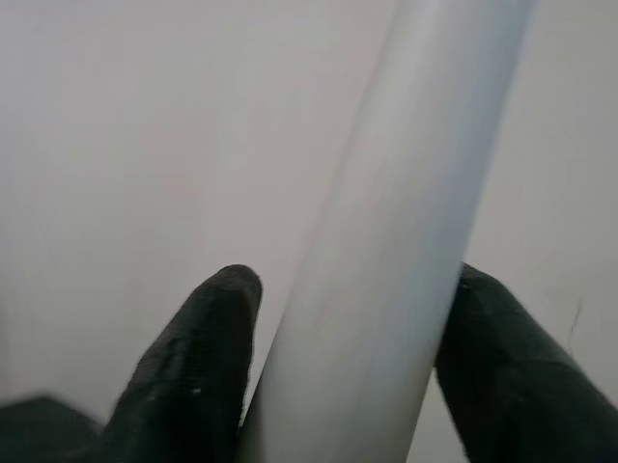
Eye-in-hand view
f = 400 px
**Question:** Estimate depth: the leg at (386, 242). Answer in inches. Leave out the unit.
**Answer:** 2.7

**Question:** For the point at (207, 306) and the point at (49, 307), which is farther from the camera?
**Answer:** point at (49, 307)

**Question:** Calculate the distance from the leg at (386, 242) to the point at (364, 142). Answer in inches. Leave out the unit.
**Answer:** 0.8

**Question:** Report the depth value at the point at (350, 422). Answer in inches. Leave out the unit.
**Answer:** 2.6

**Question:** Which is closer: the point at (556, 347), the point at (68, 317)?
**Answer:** point at (556, 347)

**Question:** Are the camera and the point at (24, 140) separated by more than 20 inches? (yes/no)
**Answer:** yes

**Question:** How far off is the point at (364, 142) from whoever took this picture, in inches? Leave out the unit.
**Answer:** 2.9

